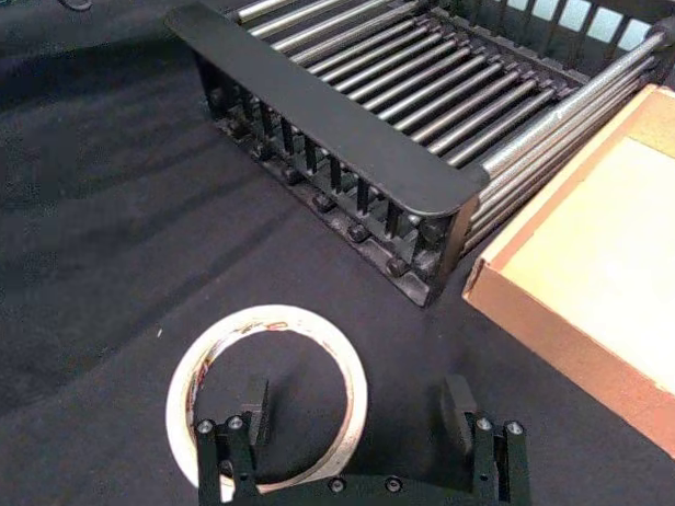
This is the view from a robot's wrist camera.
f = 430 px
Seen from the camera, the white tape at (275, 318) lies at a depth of 8.9 in.
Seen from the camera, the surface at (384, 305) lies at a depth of 9.3 in.
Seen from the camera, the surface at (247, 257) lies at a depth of 10.2 in.
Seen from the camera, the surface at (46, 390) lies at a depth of 8.4 in.
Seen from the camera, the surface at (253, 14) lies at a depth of 11.1 in.
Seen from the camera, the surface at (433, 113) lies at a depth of 12.6 in.
